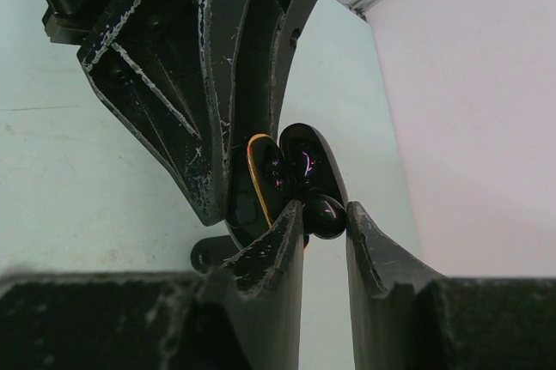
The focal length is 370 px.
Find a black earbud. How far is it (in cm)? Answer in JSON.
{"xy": [325, 218], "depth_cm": 14.0}
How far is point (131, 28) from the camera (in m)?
0.133
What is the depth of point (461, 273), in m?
0.714
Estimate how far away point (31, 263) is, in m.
0.291
